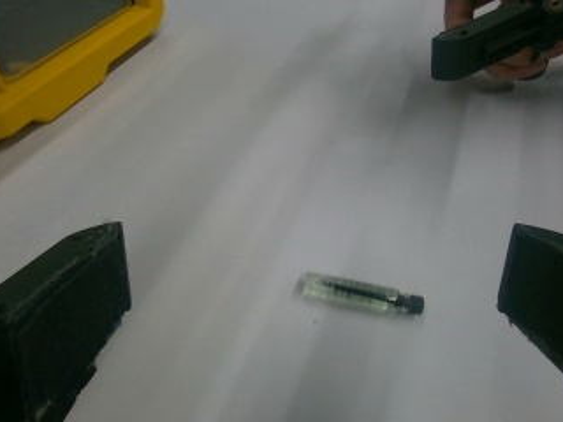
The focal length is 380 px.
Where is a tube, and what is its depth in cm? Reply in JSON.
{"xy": [359, 294], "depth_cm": 16.8}
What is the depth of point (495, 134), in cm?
25.3
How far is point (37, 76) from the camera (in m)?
0.21
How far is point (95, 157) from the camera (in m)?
0.21
